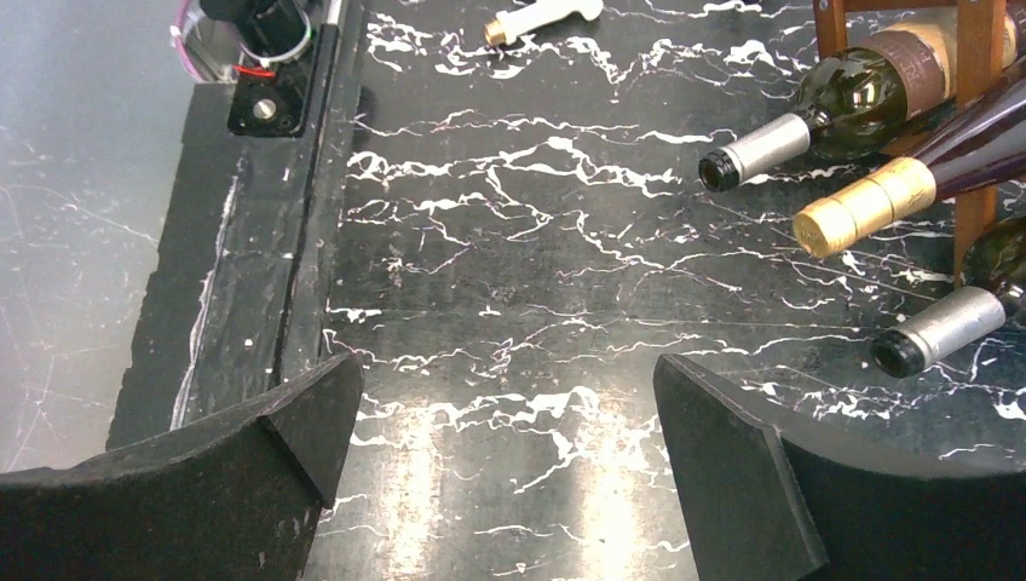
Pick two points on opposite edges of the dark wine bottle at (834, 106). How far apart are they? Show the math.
Physical size ~ 6.8 cm
Opposite edges: (814, 66), (859, 156)
Size in pixels = sqrt((859 - 814)**2 + (156 - 66)**2) = 101 px
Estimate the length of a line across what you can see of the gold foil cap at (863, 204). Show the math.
Physical size ~ 2.7 cm
Opposite edges: (852, 183), (876, 230)
Size in pixels = sqrt((876 - 852)**2 + (230 - 183)**2) = 53 px
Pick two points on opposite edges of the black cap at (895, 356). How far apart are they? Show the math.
Physical size ~ 2.3 cm
Opposite edges: (883, 369), (912, 340)
Size in pixels = sqrt((912 - 883)**2 + (369 - 340)**2) = 41 px
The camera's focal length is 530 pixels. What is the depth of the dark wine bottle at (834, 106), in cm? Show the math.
Distance = focal length * physical size / size in pixels = 530 * 6.8 / 101 = 35.7 cm
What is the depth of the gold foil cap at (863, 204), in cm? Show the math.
Distance = focal length * physical size / size in pixels = 530 * 2.7 / 53 = 27.0 cm
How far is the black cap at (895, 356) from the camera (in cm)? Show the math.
Distance = focal length * physical size / size in pixels = 530 * 2.3 / 41 = 29.7 cm
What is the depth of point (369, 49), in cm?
49.3
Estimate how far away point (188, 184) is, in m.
0.459
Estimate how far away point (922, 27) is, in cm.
33.3
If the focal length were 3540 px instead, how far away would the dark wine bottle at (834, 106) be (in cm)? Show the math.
Distance = focal length * physical size / size in pixels = 3540 * 6.8 / 101 = 238.3 cm
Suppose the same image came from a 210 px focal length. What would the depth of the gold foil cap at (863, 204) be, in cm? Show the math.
Distance = focal length * physical size / size in pixels = 210 * 2.7 / 53 = 10.7 cm
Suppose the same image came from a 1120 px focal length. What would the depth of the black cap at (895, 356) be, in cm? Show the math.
Distance = focal length * physical size / size in pixels = 1120 * 2.3 / 41 = 62.8 cm
